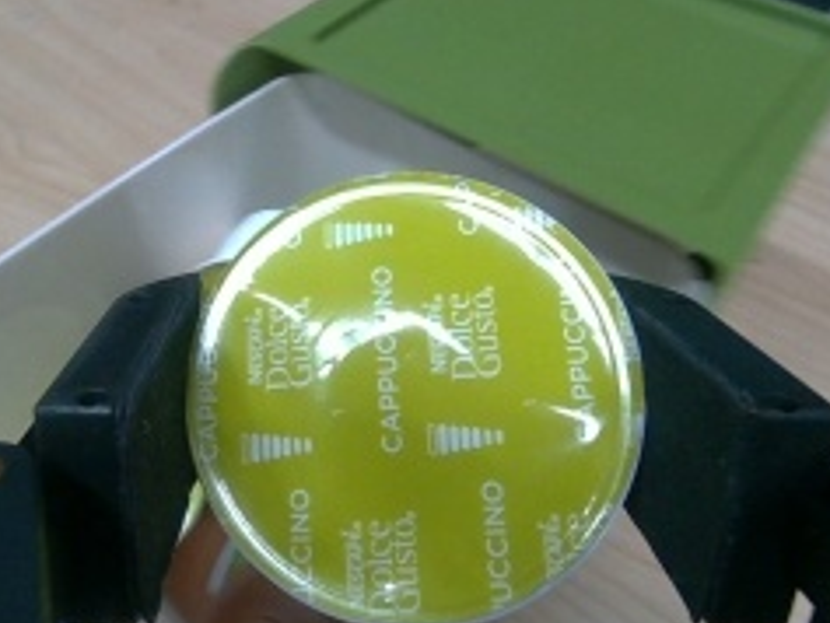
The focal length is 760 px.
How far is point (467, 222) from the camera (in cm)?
8.6
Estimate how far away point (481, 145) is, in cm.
18.9
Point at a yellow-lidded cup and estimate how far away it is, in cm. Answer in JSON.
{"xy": [418, 379], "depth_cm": 8.4}
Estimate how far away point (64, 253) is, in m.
0.20
